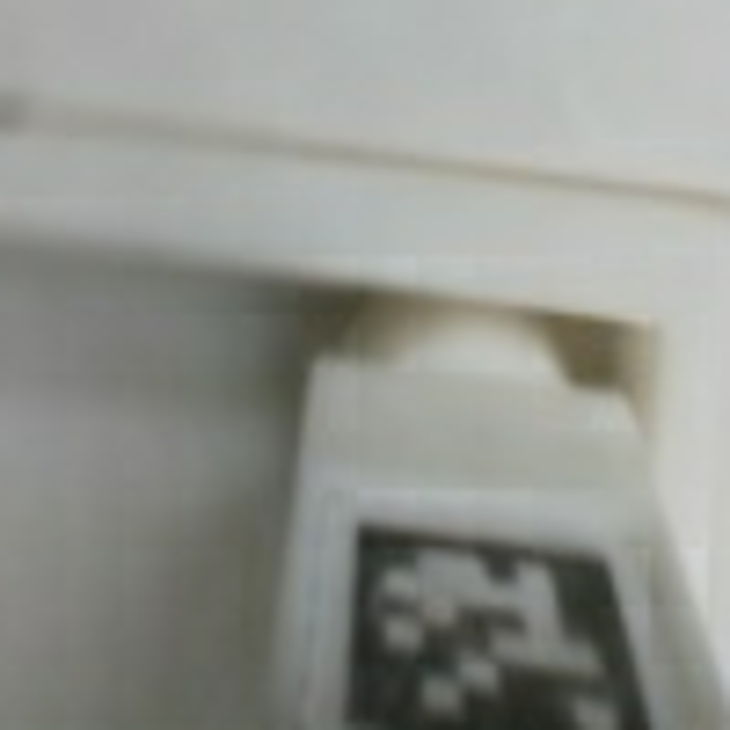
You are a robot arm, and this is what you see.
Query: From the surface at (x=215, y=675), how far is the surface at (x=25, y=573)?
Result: approx 0.025m
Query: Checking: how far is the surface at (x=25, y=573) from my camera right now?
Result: Close to 0.148m.
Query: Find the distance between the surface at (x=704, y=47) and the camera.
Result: Approximately 0.111m.
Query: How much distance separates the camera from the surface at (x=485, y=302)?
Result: Maybe 0.118m.
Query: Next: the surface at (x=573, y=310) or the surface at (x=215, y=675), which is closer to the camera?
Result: The surface at (x=573, y=310), by the look of it.
